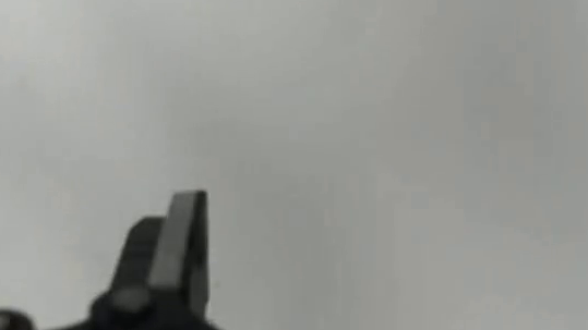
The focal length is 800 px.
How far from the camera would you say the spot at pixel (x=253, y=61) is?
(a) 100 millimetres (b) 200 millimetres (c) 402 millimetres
c
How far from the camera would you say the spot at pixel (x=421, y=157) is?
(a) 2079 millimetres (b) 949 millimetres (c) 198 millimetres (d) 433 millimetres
d
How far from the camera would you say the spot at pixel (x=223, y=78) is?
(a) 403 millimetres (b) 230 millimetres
a
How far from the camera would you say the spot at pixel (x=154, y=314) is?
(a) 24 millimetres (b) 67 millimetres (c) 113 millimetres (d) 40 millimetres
c
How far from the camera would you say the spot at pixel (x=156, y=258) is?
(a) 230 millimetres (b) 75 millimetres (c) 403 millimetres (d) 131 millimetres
d
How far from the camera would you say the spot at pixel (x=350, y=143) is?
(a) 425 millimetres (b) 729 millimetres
a
